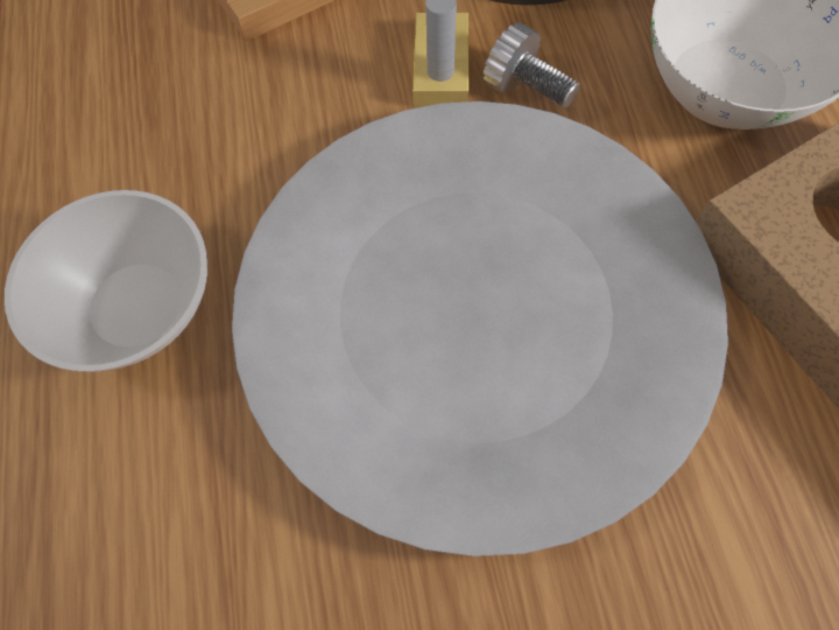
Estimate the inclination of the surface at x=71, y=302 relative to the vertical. 39 deg
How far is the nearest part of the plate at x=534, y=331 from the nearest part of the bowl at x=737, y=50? 4.0 centimetres
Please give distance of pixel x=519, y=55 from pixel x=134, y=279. 24.8 centimetres
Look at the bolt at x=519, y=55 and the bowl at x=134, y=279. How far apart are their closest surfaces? 18.6 centimetres
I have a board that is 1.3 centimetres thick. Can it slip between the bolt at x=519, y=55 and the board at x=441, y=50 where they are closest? no
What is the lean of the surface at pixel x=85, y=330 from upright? 41 deg
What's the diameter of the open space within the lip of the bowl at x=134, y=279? 9.1 centimetres
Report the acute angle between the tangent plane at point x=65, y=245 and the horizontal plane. 59 deg
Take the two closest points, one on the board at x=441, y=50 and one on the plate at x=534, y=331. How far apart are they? 1.1 centimetres
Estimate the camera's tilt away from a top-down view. 23 deg
